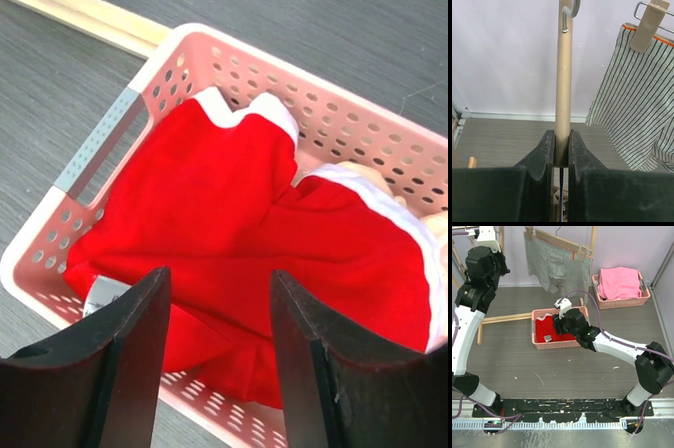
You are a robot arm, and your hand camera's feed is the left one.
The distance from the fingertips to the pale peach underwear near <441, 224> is 0.194 metres.
